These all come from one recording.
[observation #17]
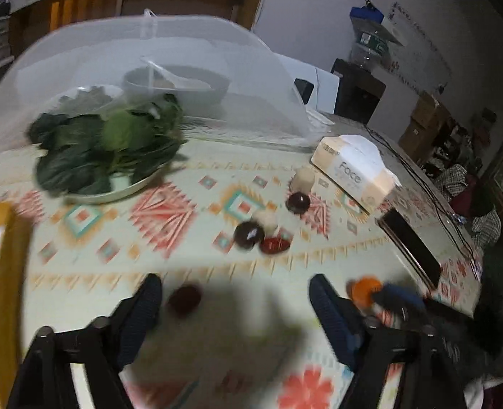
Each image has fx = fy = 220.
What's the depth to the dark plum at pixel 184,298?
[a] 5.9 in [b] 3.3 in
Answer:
a
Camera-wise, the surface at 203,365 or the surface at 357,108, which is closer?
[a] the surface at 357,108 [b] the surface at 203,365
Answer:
b
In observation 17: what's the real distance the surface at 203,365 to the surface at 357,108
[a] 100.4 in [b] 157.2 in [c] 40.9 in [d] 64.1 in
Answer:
d
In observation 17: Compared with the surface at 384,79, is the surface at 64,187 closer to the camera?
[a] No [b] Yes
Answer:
b
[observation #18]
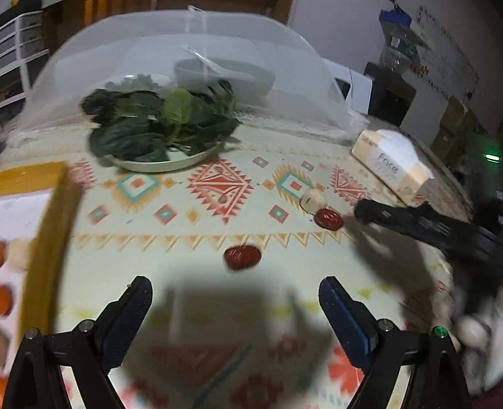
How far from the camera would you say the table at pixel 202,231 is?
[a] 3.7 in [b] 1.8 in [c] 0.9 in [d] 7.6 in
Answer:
d
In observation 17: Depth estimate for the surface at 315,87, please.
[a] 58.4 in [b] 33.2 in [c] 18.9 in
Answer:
b
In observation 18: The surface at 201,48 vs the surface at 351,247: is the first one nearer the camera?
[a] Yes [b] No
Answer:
b
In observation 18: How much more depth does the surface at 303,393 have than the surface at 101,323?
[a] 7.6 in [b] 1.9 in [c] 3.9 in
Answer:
b
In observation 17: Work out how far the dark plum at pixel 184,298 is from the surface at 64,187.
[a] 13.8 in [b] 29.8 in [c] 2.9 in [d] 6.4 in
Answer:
d
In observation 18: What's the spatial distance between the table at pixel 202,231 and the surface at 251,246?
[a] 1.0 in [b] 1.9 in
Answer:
b
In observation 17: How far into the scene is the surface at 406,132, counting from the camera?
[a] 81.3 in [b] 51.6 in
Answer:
a
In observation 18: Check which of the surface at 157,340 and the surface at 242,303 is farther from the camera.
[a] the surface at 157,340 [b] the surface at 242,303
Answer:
b
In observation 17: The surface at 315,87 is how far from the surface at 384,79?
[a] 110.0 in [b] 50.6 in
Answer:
b
